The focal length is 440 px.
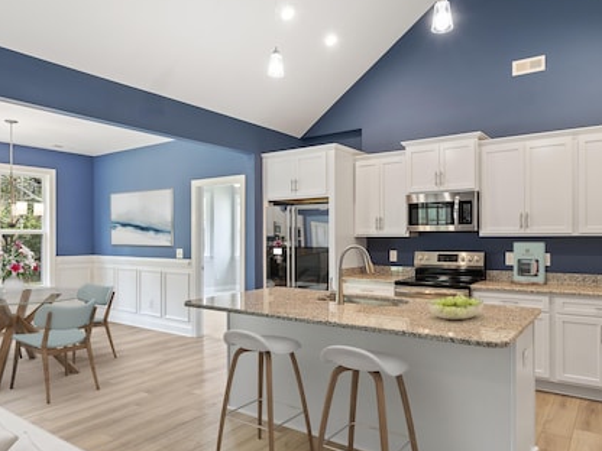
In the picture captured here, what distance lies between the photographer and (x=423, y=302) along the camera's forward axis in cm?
300

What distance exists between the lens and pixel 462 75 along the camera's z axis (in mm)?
4803

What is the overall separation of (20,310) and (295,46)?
3782 mm

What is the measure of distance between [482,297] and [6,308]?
4593 millimetres

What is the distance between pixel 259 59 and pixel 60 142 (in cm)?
377

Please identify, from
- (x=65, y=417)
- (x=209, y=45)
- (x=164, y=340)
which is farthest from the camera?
(x=164, y=340)

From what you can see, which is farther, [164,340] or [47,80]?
[164,340]

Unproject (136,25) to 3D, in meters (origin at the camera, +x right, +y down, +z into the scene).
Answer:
(-1.28, -1.56, 3.53)

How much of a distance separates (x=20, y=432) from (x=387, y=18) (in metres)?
4.80

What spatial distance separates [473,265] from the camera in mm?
4554

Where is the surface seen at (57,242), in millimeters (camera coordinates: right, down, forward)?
(-3917, 275, 7169)

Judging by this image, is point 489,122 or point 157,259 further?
point 157,259

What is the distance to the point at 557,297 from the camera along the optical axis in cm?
368

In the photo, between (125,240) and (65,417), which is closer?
(65,417)

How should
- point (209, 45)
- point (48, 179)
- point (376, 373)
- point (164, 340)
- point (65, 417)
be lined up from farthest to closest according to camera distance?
point (48, 179) → point (164, 340) → point (209, 45) → point (65, 417) → point (376, 373)

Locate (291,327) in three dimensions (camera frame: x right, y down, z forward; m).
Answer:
(-0.07, 0.72, 3.10)

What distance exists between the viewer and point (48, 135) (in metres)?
6.10

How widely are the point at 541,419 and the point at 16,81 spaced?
4658 millimetres

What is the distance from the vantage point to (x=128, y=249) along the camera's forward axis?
7110mm

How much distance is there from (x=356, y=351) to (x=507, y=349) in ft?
2.64

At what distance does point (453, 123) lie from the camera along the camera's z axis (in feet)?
15.8

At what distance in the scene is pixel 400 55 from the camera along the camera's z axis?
521 centimetres

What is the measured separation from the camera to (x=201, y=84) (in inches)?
175
